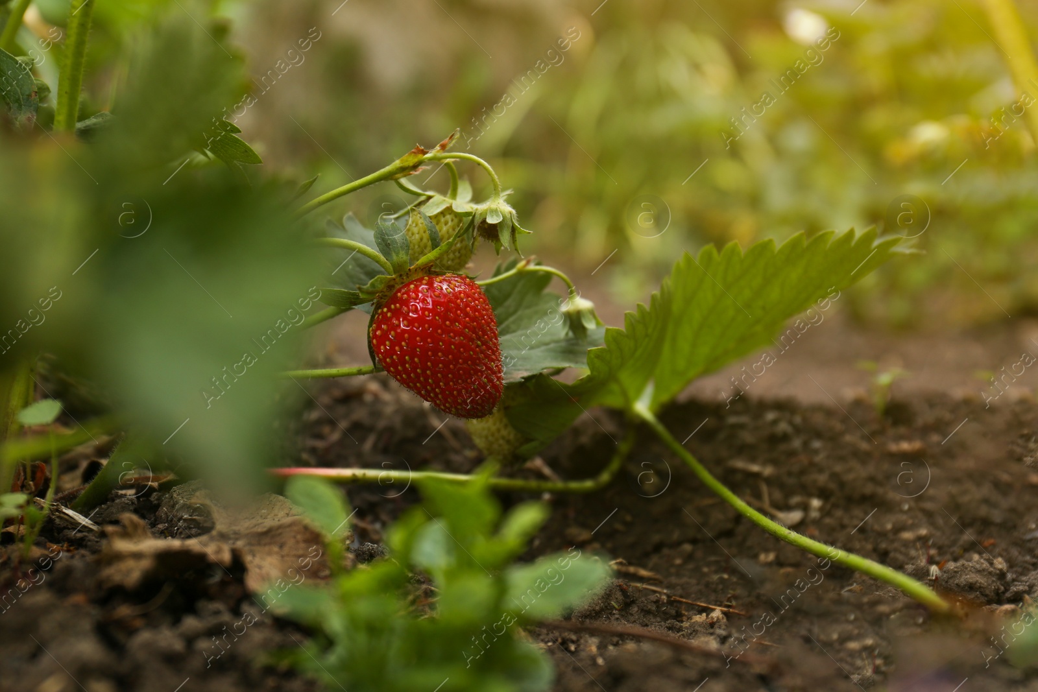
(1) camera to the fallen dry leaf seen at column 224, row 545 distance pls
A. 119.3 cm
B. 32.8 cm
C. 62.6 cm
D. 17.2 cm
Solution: D. 17.2 cm
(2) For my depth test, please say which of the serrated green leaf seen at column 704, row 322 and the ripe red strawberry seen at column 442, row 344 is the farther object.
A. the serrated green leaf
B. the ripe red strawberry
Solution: A. the serrated green leaf
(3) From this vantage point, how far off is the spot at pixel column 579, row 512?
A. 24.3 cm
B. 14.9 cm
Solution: A. 24.3 cm
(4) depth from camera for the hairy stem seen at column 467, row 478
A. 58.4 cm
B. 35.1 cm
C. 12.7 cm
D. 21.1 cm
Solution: D. 21.1 cm
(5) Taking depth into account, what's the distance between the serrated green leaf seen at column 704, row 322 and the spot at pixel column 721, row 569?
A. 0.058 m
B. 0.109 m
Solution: A. 0.058 m
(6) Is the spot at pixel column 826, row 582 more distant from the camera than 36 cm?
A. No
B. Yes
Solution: A. No
